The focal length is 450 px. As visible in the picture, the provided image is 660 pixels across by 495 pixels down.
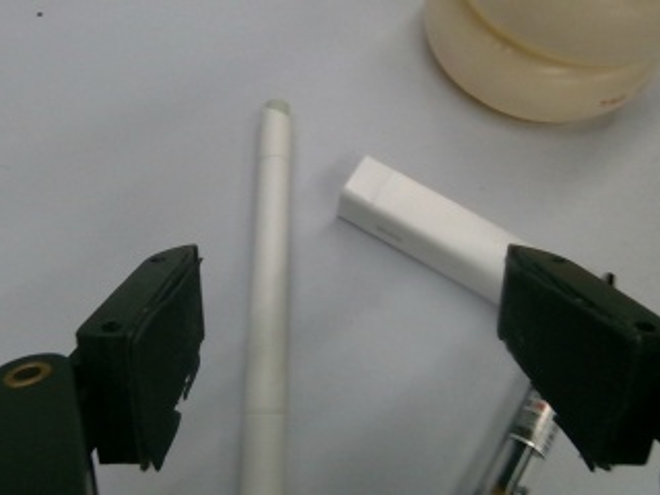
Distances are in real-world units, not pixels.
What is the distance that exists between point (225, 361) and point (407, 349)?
0.206ft

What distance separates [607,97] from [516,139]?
0.035 m

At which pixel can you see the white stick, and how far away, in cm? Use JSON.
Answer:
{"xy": [271, 279], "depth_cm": 16.0}

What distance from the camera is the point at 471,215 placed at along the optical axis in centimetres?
15.8

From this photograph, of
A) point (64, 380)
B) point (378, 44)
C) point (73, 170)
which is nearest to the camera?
point (64, 380)

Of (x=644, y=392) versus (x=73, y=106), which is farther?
(x=73, y=106)

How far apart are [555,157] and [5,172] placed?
226 millimetres

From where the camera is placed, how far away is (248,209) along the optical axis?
0.172 m

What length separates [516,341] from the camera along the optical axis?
94 millimetres

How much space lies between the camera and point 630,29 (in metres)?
0.151

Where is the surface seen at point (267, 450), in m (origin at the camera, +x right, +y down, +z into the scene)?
(-0.020, 0.064, 0.139)

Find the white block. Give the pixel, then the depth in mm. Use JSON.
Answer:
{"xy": [427, 227], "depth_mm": 155}

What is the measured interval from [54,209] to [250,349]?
3.60 inches

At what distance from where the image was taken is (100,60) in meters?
0.189

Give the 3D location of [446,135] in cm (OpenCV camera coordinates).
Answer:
(5.0, -4.8, 19.6)

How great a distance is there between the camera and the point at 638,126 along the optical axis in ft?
0.691

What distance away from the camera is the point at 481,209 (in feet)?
0.604

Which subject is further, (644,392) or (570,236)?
(570,236)

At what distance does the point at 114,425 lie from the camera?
66mm
